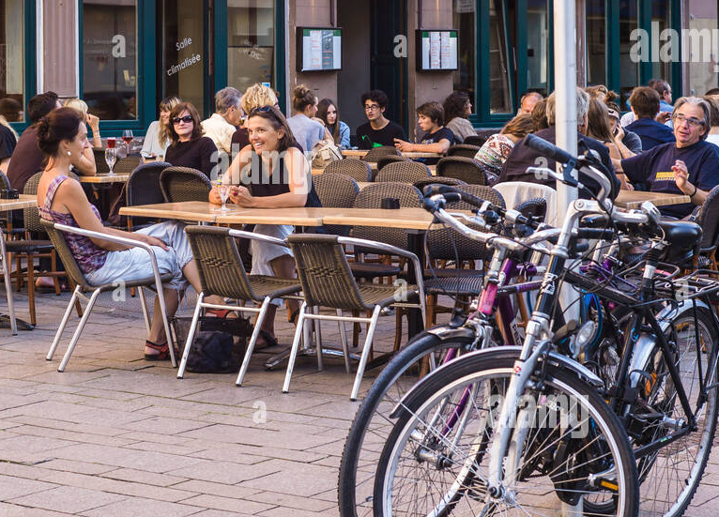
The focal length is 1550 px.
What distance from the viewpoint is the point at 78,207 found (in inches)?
321

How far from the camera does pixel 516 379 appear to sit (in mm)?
4167

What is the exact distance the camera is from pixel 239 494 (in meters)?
5.54

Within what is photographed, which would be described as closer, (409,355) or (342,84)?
(409,355)

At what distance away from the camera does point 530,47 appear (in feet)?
67.0

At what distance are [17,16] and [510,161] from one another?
7967 mm

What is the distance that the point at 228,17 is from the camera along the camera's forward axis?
55.5 feet

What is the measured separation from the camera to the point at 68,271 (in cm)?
817

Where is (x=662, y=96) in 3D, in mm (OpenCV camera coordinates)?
(2998, -1613, 15540)

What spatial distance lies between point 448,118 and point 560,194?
1004cm

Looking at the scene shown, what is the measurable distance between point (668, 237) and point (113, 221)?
8.30 metres

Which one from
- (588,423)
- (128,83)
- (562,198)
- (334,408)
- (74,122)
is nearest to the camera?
(588,423)

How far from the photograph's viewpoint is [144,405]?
286 inches

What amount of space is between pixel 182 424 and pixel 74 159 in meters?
2.72

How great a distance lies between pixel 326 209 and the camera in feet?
27.9

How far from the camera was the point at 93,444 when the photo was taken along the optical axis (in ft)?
21.0

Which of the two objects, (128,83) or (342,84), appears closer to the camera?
(128,83)

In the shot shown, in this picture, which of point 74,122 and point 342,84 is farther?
point 342,84

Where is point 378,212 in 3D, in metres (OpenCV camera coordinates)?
(0.10, -0.24, 8.25)

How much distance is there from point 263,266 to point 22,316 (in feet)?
7.12

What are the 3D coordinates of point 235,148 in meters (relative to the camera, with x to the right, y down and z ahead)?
(-0.91, -0.80, 11.30)

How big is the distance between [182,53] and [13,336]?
7.70 meters

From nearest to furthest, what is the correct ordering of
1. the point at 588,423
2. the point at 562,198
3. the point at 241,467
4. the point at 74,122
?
the point at 588,423, the point at 562,198, the point at 241,467, the point at 74,122
